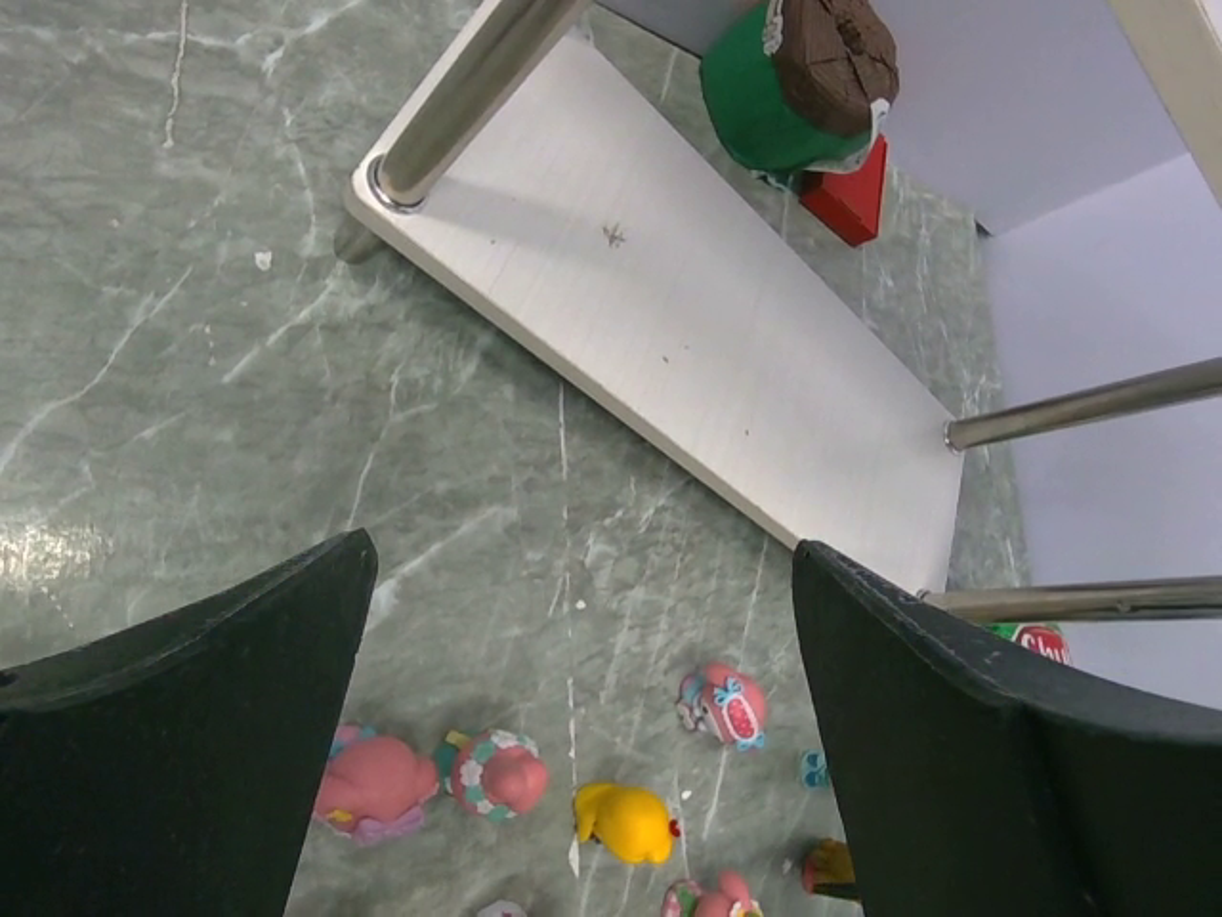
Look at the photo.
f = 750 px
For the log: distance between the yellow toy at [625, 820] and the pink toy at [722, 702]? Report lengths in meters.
0.091 meters
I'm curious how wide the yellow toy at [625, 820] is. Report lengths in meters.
0.034 meters
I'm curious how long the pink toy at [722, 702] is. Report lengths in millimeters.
60 millimeters
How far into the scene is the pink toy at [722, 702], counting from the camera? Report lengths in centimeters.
44.3 centimeters
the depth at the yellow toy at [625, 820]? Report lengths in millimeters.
392 millimeters
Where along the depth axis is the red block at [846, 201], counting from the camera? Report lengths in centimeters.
67.1 centimeters
